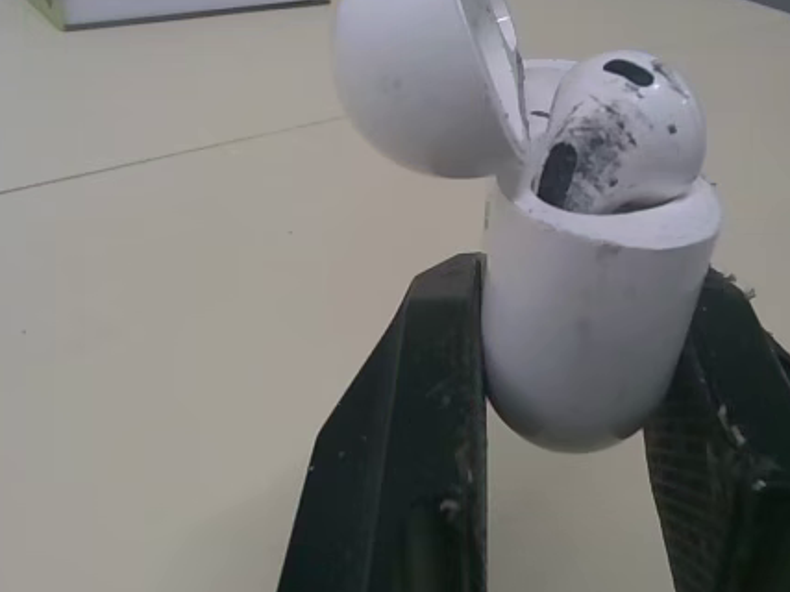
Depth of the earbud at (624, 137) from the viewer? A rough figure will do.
6 centimetres

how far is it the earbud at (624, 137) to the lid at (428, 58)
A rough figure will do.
2 centimetres

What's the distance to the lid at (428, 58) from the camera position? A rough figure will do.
6 centimetres

